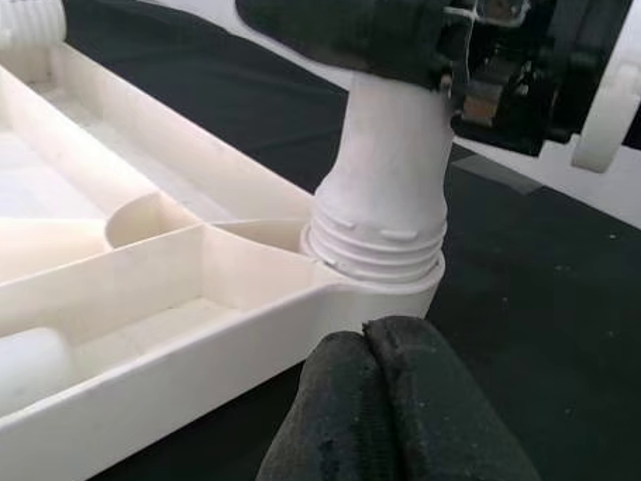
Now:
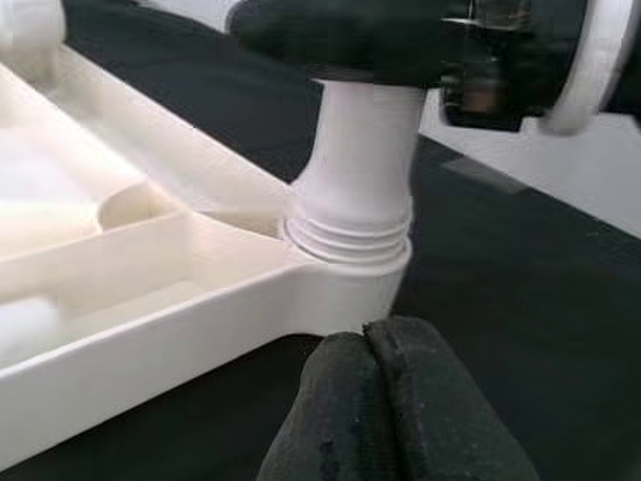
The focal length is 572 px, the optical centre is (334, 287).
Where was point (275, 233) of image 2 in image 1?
[298, 248]
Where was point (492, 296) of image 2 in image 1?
[522, 308]
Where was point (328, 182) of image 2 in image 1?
[354, 191]
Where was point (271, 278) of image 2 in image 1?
[296, 300]
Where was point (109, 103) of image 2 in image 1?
[112, 105]
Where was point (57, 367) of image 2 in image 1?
[66, 410]
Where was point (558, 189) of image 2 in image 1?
[582, 190]
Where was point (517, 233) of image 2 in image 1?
[542, 238]
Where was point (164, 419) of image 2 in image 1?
[182, 456]
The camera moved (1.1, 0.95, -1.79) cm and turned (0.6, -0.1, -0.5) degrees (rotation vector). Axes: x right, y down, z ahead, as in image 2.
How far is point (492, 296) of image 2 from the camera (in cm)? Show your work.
Same point in image 1: (522, 308)
Lens distortion: small
Without the rotation = (522, 308) rotated by (-0.6, 0.1, 0.5) degrees = (523, 316)
Parallax in x = 523 - 492 = 31 px
Pixels from centre = 523 - 334 = 189 px
Depth = (focal length * move right - pixels from centre * move ahead) / parallax = (572 * 1.1 - 189 * (-1.79)) / 31 = (629.2 - (-338.31)) / 31 = 967.51 / 31 = 31.2 cm
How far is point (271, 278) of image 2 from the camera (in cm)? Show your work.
Same point in image 1: (296, 300)
Lens distortion: small
Without the rotation = (296, 300) rotated by (-0.6, 0.1, 0.5) degrees = (297, 306)
Parallax in y = 306 - 278 = 28 px
Pixels from centre = 306 - 287 = 19 px
Depth = (focal length * move down - pixels from centre * move ahead) / parallax = (572 * 0.95 - 19 * (-1.79)) / 28 = (543.4 - (-34.01)) / 28 = 577.41 / 28 = 20.6 cm
